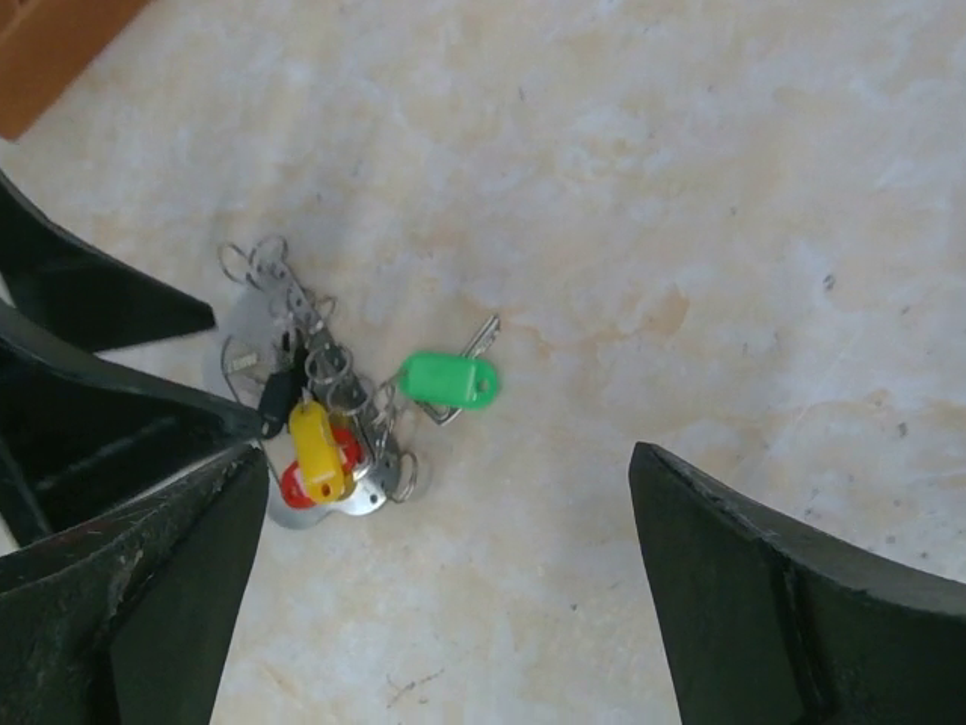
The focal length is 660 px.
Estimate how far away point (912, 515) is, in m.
0.213
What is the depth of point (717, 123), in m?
0.261
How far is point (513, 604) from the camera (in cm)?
26.4
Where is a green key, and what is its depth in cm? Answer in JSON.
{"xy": [446, 378], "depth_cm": 28.4}
